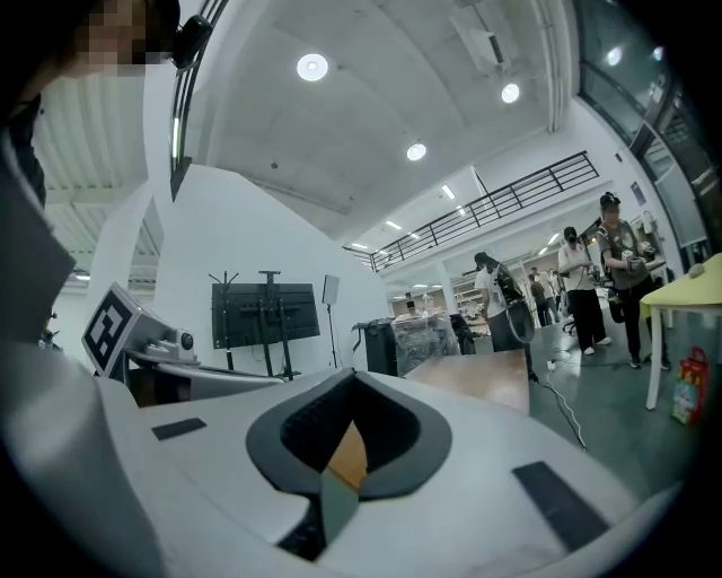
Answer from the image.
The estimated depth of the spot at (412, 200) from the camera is 5.22 m.
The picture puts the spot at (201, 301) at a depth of 1.40 m.
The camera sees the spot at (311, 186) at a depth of 5.34 m.
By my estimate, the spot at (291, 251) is 2.43 m from the camera.
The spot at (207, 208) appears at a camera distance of 1.62 m.
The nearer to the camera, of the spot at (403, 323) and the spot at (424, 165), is the spot at (403, 323).
